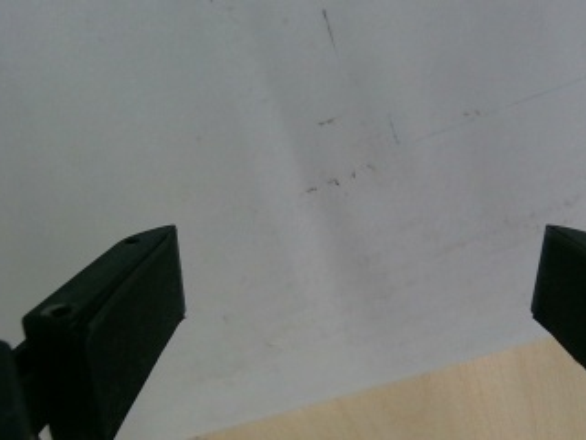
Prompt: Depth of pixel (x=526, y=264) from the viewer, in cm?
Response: 19.1 centimetres

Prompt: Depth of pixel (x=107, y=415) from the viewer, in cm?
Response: 6.8 centimetres

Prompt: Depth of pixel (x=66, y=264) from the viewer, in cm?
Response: 21.2 centimetres

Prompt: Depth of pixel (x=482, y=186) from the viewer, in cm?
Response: 18.2 centimetres

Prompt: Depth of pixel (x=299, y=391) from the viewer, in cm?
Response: 22.1 centimetres

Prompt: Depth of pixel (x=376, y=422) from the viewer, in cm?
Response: 23.8 centimetres

